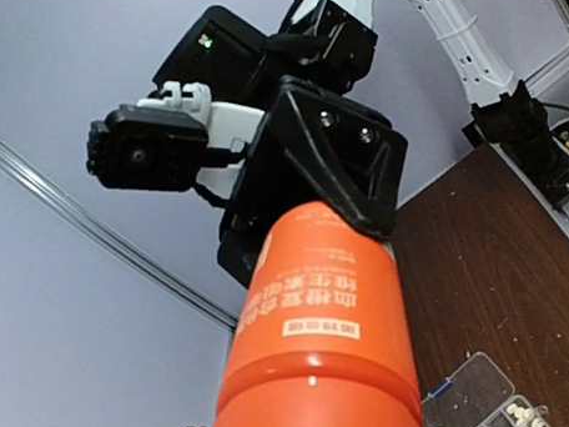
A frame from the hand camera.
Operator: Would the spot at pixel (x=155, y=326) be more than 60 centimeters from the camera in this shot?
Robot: Yes
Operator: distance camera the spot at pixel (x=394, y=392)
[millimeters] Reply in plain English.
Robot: Looking through the camera, the spot at pixel (x=394, y=392) is about 83 millimeters away.
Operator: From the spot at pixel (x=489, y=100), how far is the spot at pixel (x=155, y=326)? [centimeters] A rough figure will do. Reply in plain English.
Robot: The distance separating the spot at pixel (x=489, y=100) and the spot at pixel (x=155, y=326) is roughly 78 centimeters.
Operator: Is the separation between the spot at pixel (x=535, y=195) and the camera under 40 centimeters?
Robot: No
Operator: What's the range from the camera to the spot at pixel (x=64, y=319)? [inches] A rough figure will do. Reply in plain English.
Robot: The distance between the lens and the spot at pixel (x=64, y=319) is 28 inches.
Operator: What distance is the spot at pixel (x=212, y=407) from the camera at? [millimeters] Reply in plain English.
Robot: The range from the camera to the spot at pixel (x=212, y=407) is 827 millimeters.
